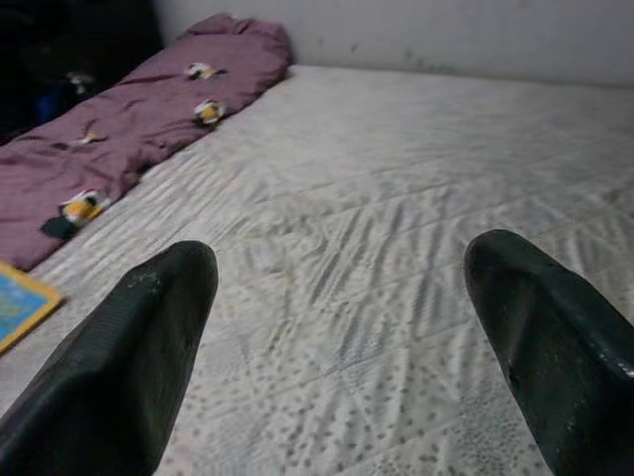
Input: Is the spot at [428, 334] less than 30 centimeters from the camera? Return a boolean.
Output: False
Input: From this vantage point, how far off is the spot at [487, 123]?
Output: The spot at [487, 123] lies at roughly 96.1 centimeters from the camera.
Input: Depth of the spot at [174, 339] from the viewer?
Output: As far as I can tell, the spot at [174, 339] is 7.8 centimeters from the camera.
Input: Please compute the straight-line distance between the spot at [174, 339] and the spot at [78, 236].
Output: The straight-line distance between the spot at [174, 339] and the spot at [78, 236] is 72.8 centimeters.
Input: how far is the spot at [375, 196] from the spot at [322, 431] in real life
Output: Measured in 3D, the distance from the spot at [322, 431] to the spot at [375, 196] is 44.0 centimeters.
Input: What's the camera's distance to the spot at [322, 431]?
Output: The photo places the spot at [322, 431] at a depth of 40.9 centimeters.
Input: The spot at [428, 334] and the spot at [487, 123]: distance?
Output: The straight-line distance between the spot at [428, 334] and the spot at [487, 123] is 66.5 centimeters.
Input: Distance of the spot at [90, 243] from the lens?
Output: As far as I can tell, the spot at [90, 243] is 67.7 centimeters from the camera.
